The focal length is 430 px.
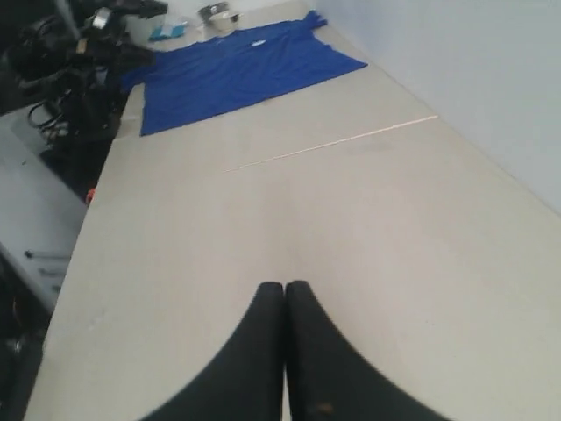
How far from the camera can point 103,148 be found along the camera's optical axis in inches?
42.89

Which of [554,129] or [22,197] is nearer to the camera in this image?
[554,129]

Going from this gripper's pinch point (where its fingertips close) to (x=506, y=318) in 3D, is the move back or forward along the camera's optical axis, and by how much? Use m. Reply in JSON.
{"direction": "forward", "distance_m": 0.350}

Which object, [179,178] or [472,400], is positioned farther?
[179,178]

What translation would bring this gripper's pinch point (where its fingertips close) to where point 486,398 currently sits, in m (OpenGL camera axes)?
(0.193, -0.157, -0.287)

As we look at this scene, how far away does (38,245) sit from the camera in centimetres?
130.6

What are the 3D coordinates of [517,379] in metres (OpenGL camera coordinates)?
(0.228, -0.177, -0.416)

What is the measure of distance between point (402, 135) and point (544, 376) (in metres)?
0.495

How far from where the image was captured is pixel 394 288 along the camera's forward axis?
0.531 m

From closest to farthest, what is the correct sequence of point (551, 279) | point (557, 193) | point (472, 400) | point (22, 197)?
point (472, 400)
point (551, 279)
point (557, 193)
point (22, 197)

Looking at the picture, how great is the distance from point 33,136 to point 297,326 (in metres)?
1.324

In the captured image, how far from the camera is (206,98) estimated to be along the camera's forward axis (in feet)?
3.829

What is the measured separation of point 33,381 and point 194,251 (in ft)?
0.834

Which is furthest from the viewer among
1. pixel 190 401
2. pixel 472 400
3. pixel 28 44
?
pixel 28 44

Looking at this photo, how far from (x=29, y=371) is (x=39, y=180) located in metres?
0.895

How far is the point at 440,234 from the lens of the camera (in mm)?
590

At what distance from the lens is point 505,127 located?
63.3cm

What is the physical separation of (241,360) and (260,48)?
4.801 feet

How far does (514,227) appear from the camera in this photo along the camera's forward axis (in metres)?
0.575

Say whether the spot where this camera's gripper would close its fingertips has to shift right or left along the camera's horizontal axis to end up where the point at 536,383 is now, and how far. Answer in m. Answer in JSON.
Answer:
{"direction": "right", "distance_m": 0.241}

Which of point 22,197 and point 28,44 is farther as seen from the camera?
point 22,197

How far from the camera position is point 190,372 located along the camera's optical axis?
19.32 inches

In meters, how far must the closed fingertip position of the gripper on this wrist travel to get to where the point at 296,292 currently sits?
0.014

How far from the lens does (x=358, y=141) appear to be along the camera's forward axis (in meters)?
0.832

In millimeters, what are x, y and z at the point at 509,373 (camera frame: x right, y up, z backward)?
(224, -174, -422)

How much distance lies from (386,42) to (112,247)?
75.5cm

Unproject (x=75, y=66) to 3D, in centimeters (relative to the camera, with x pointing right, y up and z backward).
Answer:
(-46.7, 29.4, -100.5)
